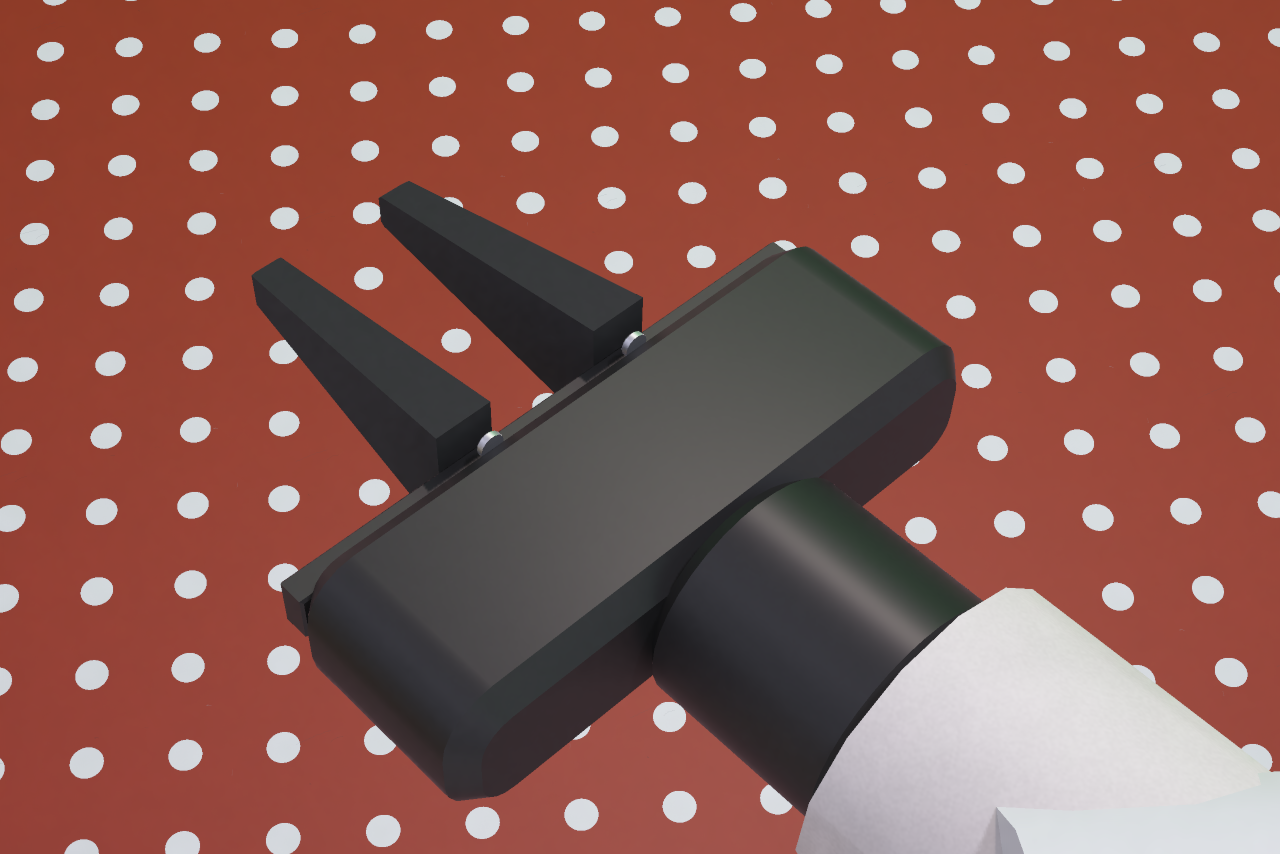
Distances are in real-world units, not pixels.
* **Euclidean the spot at pixel (231, 264)–the spot at pixel (1089, 673):** 112.1 centimetres
* **the spot at pixel (759, 110)/the spot at pixel (931, 692) closer to camera:** The spot at pixel (931, 692)
* **the spot at pixel (1073, 711) distance to camera:** 29.3 centimetres
* **point-to-point distance the spot at pixel (1073, 711)–the spot at pixel (931, 692):** 2.0 centimetres
* **depth of the spot at pixel (1089, 673):** 30.0 centimetres
* **farther from camera (the spot at pixel (563, 738) vs the spot at pixel (231, 264)):** The spot at pixel (231, 264)
